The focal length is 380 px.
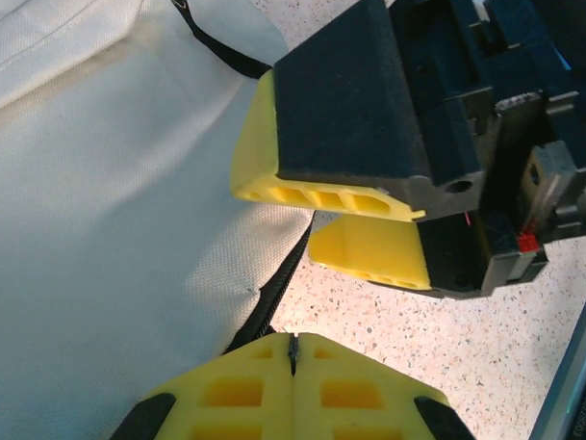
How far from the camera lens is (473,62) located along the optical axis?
0.091 meters

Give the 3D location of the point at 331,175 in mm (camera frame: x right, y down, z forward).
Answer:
(9, -10, 86)

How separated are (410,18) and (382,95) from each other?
0.118ft

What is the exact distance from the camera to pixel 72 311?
0.535ft

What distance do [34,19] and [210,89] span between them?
8.9 centimetres

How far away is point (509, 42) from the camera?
0.323ft

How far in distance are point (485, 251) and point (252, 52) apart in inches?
7.73

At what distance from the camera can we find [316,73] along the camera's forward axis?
0.098 meters

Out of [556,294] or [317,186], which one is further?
[556,294]

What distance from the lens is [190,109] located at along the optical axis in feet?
0.681

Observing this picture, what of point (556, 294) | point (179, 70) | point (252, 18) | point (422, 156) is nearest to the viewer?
point (422, 156)

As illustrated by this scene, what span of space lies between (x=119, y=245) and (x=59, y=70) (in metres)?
0.089

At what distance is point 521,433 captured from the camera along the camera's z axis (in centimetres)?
27.6

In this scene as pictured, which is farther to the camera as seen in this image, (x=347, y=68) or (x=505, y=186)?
(x=505, y=186)

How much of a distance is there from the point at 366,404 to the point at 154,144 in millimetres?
167

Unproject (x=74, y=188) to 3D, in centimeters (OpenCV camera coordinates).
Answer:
(-10.3, -1.5, 17.4)

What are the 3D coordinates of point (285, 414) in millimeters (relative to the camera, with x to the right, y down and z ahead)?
(-1, 30, 58)

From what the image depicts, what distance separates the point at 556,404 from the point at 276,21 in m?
0.364

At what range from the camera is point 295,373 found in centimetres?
7.1

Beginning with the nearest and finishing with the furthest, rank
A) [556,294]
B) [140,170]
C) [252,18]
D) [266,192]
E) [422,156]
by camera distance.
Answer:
1. [422,156]
2. [266,192]
3. [140,170]
4. [252,18]
5. [556,294]

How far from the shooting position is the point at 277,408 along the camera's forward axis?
2.36 inches

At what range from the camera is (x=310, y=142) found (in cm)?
9.1

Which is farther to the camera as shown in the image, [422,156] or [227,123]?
[227,123]
